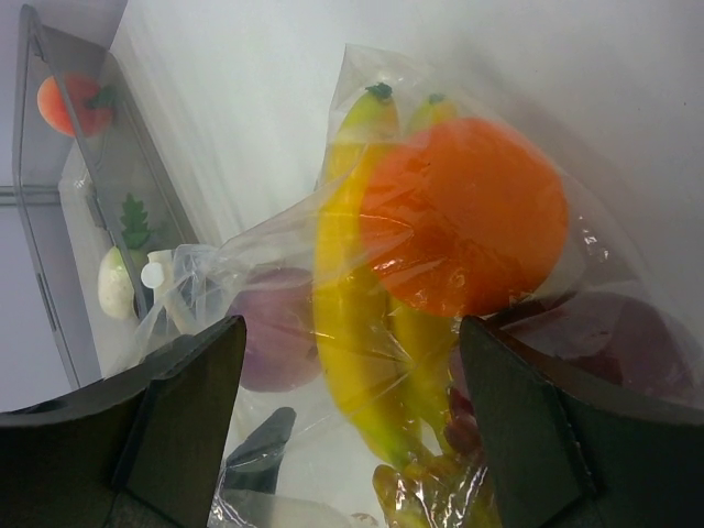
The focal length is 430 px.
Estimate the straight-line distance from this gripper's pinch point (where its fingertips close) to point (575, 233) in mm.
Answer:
110

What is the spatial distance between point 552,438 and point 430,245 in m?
0.087

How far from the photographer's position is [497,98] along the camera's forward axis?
210mm

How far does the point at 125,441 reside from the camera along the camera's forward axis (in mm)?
72

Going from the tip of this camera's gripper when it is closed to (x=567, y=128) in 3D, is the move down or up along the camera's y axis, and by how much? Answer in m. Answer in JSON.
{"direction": "up", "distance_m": 0.082}

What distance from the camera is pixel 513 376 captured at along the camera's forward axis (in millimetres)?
100

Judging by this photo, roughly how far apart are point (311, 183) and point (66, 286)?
0.717 m

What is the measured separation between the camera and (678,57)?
0.160 meters

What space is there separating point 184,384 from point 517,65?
7.77 inches

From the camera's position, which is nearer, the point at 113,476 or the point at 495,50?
the point at 113,476

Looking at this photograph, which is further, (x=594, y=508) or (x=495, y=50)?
(x=495, y=50)

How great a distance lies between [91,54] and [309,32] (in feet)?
1.115

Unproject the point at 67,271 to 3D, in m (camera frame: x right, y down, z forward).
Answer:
(-0.549, 0.005, 0.811)

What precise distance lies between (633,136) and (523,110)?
4.9 cm

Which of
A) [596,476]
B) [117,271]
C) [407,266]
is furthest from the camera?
[117,271]

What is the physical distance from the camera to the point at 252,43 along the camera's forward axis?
13.38 inches

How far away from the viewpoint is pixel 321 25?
11.25 inches

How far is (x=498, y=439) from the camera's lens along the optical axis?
110 millimetres

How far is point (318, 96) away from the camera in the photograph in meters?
0.296

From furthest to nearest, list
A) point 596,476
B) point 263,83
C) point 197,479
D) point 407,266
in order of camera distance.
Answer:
1. point 263,83
2. point 407,266
3. point 197,479
4. point 596,476

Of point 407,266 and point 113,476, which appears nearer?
point 113,476

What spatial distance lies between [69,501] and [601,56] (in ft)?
0.725

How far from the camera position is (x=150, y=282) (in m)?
0.258

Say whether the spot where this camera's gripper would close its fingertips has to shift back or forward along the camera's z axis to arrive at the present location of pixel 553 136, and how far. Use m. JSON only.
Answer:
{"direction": "forward", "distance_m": 0.045}

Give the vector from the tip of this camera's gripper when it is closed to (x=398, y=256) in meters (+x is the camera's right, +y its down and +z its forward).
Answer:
(0.018, -0.024, 0.012)

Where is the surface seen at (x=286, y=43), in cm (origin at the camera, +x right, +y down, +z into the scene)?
(-5.1, -16.4, 31.2)

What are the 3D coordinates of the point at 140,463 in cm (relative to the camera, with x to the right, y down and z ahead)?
(-3.9, 3.5, 7.7)
